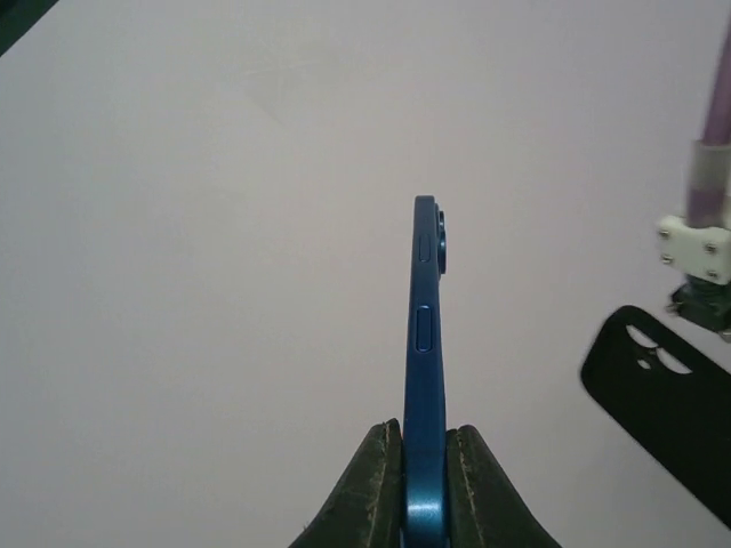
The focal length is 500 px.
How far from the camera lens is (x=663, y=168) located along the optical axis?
0.45 m

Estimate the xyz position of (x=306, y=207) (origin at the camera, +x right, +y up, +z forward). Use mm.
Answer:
(-59, 68, 513)

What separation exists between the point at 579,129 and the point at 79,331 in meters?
0.56

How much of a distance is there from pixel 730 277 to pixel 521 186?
1.164 feet

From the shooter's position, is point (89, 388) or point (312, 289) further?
point (89, 388)

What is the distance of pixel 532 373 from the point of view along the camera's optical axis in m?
0.48

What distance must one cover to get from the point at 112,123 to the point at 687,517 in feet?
2.33

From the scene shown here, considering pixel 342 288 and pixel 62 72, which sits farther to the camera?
pixel 62 72

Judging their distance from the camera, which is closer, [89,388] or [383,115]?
[383,115]

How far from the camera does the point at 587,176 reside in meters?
0.46

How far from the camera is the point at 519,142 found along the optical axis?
18.69 inches

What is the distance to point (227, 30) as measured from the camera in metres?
0.52

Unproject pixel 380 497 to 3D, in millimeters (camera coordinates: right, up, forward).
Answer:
(2, -29, 65)

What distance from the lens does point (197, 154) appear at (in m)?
0.53

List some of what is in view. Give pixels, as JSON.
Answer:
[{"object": "black phone case", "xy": [696, 417]}]

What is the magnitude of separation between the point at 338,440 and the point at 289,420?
0.181 feet

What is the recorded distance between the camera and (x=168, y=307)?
1.768ft

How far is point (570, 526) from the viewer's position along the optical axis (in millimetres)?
478
